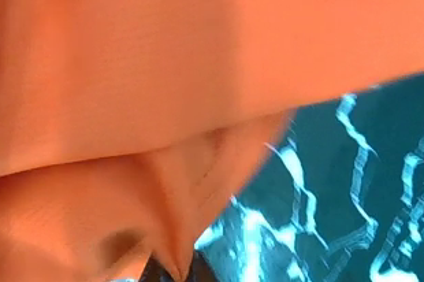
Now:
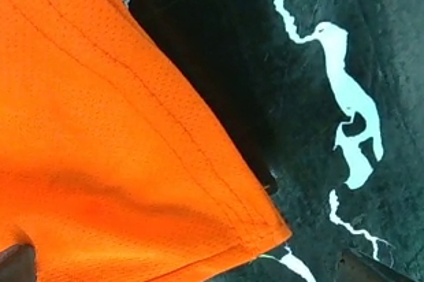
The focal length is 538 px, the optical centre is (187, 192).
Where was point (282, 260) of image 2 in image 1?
[282, 156]
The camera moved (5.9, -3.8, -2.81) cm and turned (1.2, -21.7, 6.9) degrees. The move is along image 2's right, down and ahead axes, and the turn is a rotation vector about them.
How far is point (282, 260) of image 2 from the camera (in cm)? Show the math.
Same point in image 1: (282, 156)
Lens distortion: small
Corrected for the turn = (282, 156) rotated by (-1.2, 21.7, -6.9) degrees = (513, 136)
Parallax in x = 513 - 282 = 231 px
Pixels from centre = 513 - 187 = 326 px
Depth = (focal length × move right - pixels from centre × move ahead) / parallax = (538 × 5.9 - 326 × (-2.81)) / 231 = (3174.2 - (-916.06)) / 231 = 4090.26 / 231 = 17.7 cm
